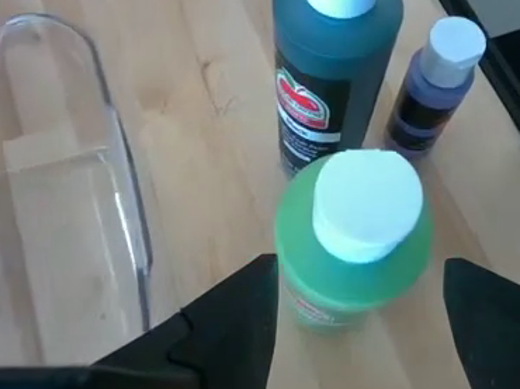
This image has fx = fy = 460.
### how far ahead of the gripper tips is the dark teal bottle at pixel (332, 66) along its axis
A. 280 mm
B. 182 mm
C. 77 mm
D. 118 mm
C. 77 mm

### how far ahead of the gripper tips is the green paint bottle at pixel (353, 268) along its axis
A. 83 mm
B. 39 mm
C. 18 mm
C. 18 mm

